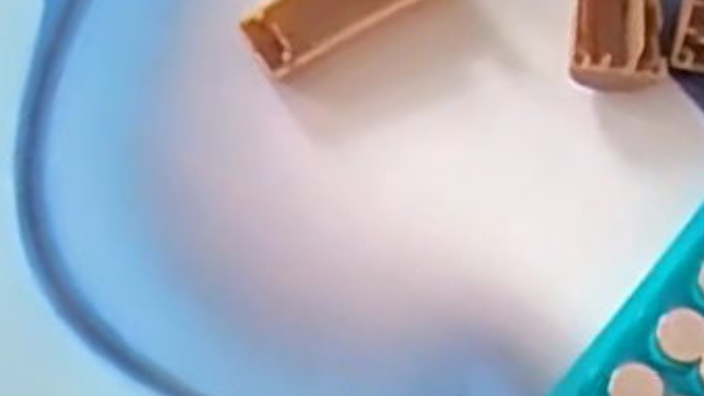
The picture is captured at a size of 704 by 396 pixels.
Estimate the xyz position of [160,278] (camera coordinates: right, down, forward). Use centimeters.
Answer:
(-4.2, 1.8, 27.3)

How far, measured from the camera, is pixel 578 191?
0.923ft

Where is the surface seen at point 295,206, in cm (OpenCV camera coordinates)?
(-1.2, 0.2, 27.6)

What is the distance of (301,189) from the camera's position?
277mm

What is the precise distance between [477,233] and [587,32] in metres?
0.050

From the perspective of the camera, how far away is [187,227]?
27.6 centimetres

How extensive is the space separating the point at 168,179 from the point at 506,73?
3.14 inches

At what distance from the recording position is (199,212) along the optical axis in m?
0.277

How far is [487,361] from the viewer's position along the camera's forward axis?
26.9cm

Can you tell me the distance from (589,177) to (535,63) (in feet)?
0.096

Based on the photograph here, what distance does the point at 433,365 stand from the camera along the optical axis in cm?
26.9

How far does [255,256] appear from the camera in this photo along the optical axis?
27.4 cm

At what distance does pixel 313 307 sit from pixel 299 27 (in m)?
0.063

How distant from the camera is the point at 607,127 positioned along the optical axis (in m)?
0.285

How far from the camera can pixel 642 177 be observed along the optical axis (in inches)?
11.05

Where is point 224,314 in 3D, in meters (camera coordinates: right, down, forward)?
(-0.027, 0.025, 0.271)

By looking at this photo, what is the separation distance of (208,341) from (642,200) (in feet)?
0.329

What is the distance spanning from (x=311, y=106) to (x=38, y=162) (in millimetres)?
61
